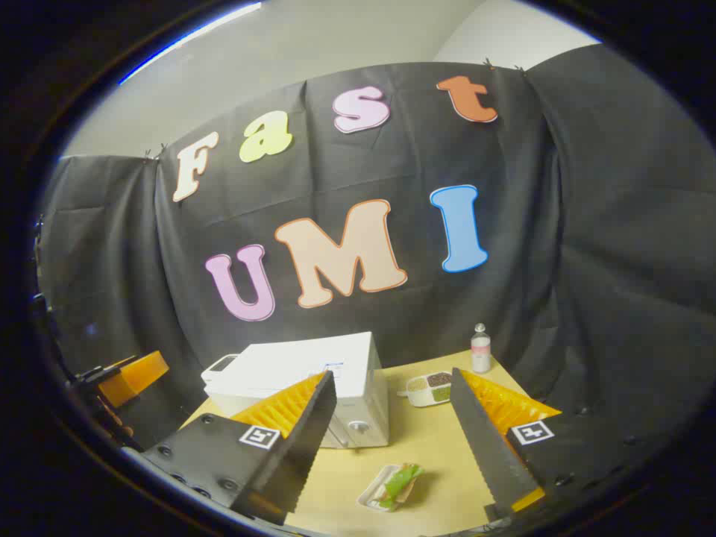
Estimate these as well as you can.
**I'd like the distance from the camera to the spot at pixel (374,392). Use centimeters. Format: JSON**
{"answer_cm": 46.8}

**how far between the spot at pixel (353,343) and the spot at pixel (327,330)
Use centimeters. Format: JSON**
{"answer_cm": 21.1}

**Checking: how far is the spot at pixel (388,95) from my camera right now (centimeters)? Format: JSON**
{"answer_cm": 62.5}

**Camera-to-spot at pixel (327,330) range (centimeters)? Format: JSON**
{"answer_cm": 78.5}

